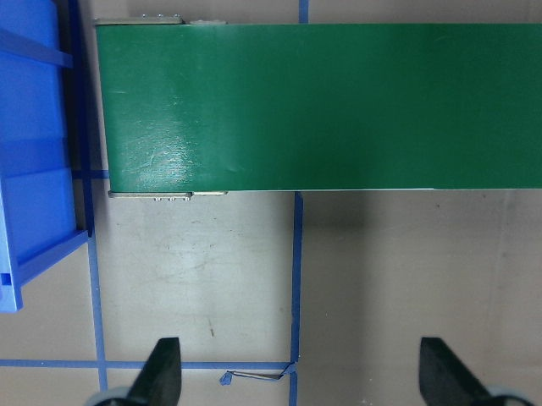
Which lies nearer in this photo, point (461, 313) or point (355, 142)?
point (355, 142)

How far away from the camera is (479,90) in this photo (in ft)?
1.18

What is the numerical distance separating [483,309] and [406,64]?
313mm

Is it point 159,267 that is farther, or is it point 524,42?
point 159,267

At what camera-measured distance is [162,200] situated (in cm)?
44.8

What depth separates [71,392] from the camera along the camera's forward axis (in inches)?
19.48

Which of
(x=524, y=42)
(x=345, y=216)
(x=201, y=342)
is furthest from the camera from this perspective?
(x=201, y=342)

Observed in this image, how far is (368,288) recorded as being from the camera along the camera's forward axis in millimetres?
471

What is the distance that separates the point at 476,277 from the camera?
0.47 metres

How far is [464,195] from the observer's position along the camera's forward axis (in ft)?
1.48

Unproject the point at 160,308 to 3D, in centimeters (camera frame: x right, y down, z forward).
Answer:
(-13.6, 12.5, 47.4)

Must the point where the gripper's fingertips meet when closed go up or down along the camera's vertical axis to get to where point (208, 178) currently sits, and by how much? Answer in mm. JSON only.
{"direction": "up", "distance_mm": 82}

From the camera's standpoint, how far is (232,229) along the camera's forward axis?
45.5 cm

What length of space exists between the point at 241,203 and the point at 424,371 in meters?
0.33

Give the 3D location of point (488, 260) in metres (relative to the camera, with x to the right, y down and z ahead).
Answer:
(0.255, 0.066, 0.465)

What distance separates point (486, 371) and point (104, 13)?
2.004 ft

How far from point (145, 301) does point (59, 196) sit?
155mm

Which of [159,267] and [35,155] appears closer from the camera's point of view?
[35,155]

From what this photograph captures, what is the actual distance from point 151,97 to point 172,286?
0.22m

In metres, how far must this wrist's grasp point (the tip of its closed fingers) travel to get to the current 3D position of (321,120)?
0.25

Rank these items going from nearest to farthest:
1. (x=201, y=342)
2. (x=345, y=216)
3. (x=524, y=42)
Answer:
(x=524, y=42), (x=345, y=216), (x=201, y=342)

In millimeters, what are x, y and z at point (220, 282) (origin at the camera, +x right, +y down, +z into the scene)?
(-63, 92, 468)

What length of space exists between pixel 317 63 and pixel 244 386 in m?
0.39

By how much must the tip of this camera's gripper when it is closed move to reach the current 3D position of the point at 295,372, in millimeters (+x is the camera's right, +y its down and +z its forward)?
(15, 153, 331)

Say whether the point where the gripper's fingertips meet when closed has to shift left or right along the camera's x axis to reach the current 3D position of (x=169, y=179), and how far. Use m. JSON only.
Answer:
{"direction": "left", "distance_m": 0.111}

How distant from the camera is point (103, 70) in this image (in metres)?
0.36

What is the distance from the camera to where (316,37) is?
1.155 feet
